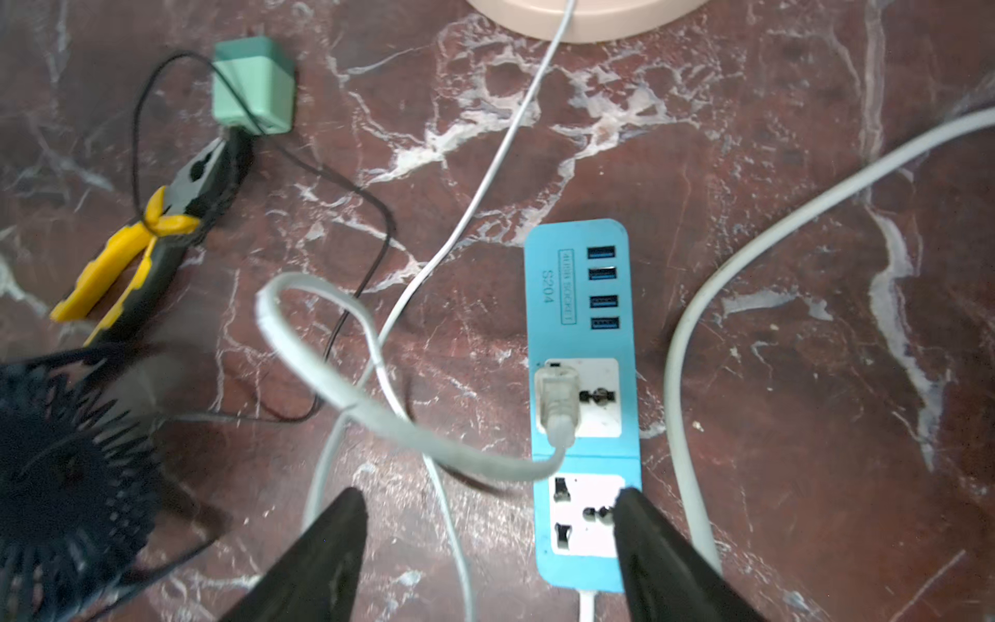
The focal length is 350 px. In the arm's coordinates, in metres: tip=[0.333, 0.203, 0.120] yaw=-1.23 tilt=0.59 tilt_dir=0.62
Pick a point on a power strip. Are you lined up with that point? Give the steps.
Power strip: at (578, 283)
Where the gripper would land: (523, 422)
Error right in the image ≈ 0.029 m
Error up in the image ≈ 0.068 m
Image right, in the arm's axes = (cos(yaw), sin(yaw)) = (cos(-1.23), sin(-1.23)) = (0.334, -0.942)
Image up, in the arm's axes = (-sin(yaw), cos(yaw)) = (0.942, 0.334)
Move = error right × image right + error up × image up = 0.029 × (0.334, -0.942) + 0.068 × (0.942, 0.334) = (0.074, -0.005) m
Goal = tip + move = (0.333, 0.203) + (0.074, -0.005) = (0.407, 0.198) m
Distance to move = √(0.074² + (-0.005)²) = 0.074 m
Lined up (within 0.02 m)? 0.074 ≥ 0.02, so no
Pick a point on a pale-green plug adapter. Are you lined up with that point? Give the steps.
Pale-green plug adapter: at (253, 63)
Where the gripper would land: (523, 422)
Error right in the image ≈ -0.162 m
Error up in the image ≈ 0.199 m
Image right, in the arm's axes = (cos(yaw), sin(yaw)) = (cos(-1.23), sin(-1.23)) = (0.334, -0.942)
Image up, in the arm's axes = (-sin(yaw), cos(yaw)) = (0.942, 0.334)
Move = error right × image right + error up × image up = -0.162 × (0.334, -0.942) + 0.199 × (0.942, 0.334) = (0.133, 0.219) m
Goal = tip + move = (0.333, 0.203) + (0.133, 0.219) = (0.466, 0.422) m
Distance to move = √(0.133² + 0.219²) = 0.256 m
Lined up (within 0.02 m)? 0.256 ≥ 0.02, so no
